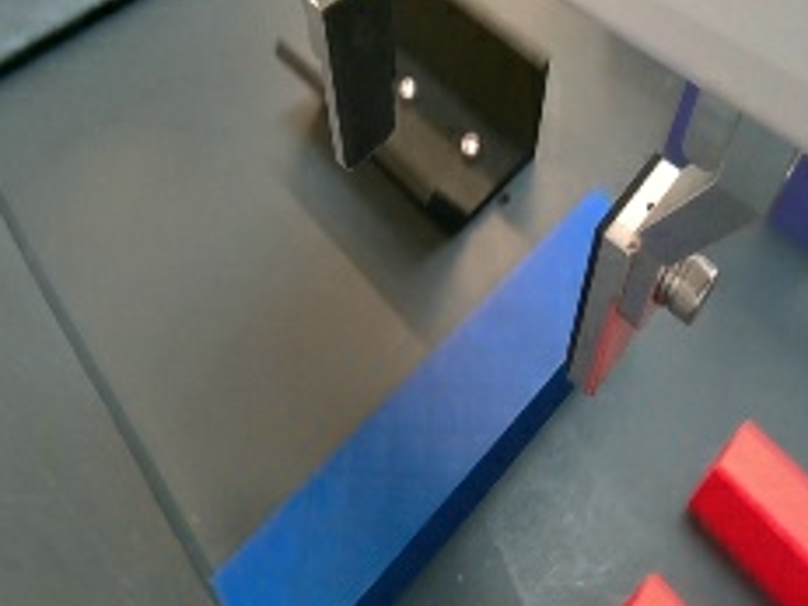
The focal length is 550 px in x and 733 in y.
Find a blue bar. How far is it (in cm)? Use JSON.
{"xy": [313, 583], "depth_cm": 17.8}
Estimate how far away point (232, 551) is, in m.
0.22
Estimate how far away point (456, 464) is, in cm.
19.5
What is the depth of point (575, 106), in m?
0.33
